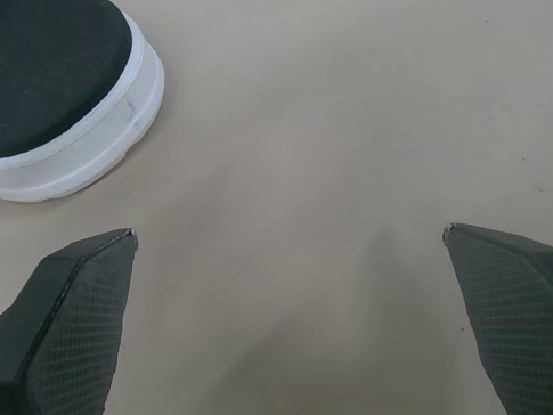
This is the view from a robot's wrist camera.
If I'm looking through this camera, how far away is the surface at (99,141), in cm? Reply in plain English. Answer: The surface at (99,141) has a depth from the camera of 14.1 cm.
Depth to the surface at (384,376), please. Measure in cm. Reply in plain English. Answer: Measured from the camera, the surface at (384,376) is 10.5 cm away.
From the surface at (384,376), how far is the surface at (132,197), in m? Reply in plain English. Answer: distance from the surface at (384,376) to the surface at (132,197) is roughly 0.090 m
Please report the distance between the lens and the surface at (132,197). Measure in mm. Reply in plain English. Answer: The camera sees the surface at (132,197) at a depth of 140 mm.
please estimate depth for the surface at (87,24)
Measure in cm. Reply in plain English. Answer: The surface at (87,24) lies at roughly 15.4 cm from the camera.
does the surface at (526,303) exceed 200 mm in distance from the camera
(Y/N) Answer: N
